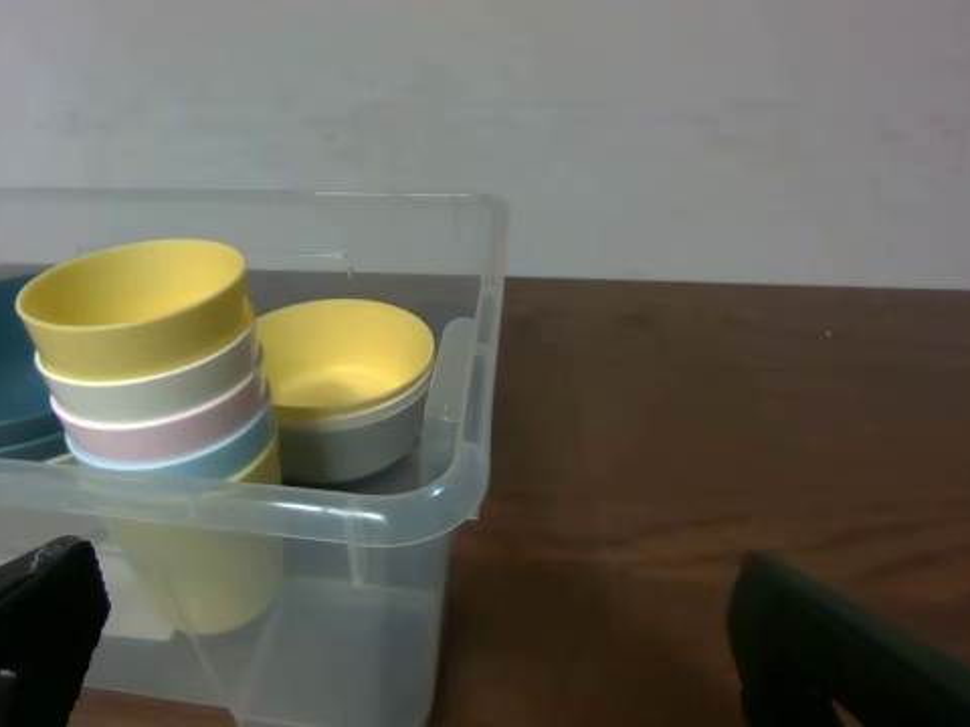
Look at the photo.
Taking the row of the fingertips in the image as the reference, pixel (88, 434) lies above it.
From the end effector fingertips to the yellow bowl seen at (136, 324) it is 5.2 inches.
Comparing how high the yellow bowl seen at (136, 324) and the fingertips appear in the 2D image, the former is higher.
